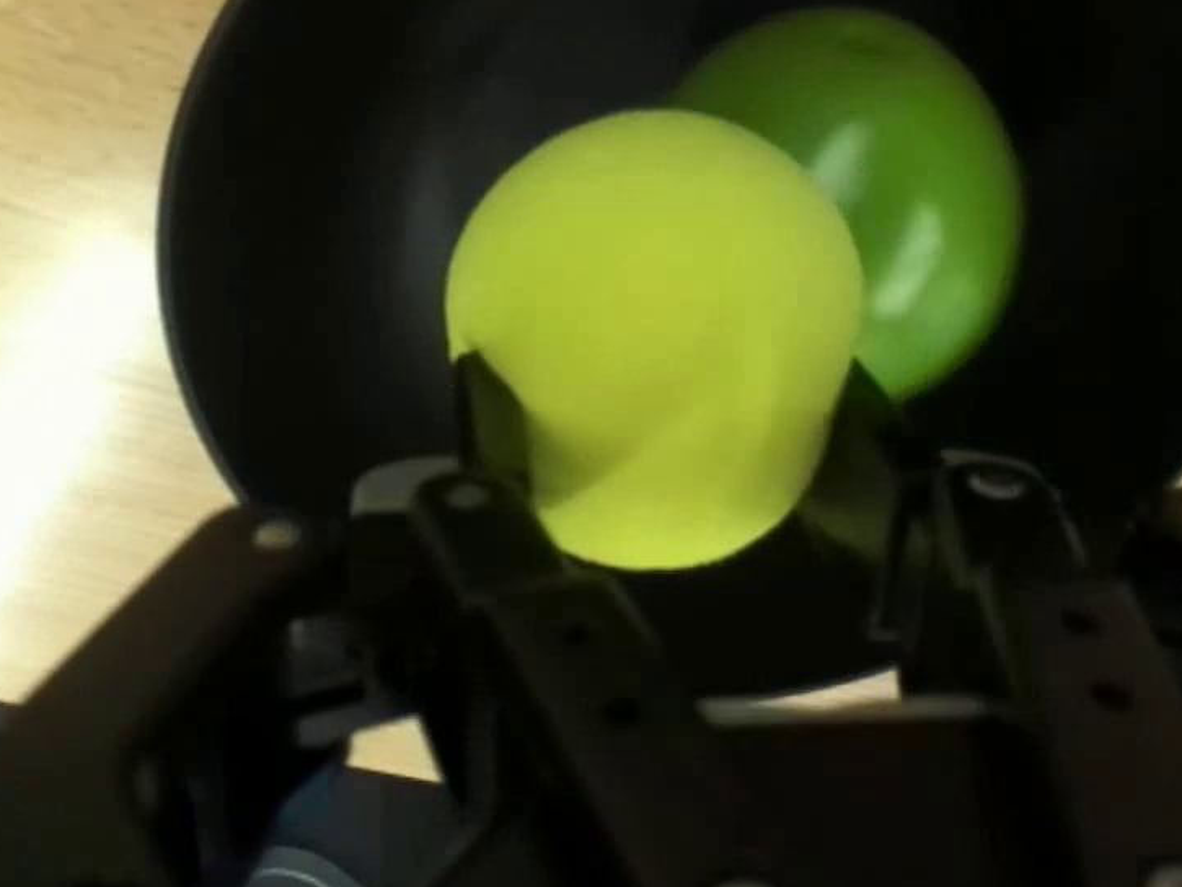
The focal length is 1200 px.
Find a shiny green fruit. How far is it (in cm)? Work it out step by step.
Pixel: (935, 188)
Edges: (771, 20), (995, 325)
Apparent size = √((995 - 771)² + (325 - 20)²) = 378 px
True size ≈ 6.1 cm
Depth = focal length · true size / apparent size = 1200 · 6.1 / 378 = 19.4 cm
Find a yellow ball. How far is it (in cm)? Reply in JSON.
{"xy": [656, 284], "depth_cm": 14.9}
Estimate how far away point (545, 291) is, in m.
0.15
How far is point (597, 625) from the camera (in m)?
0.10
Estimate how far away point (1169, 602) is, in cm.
11.7
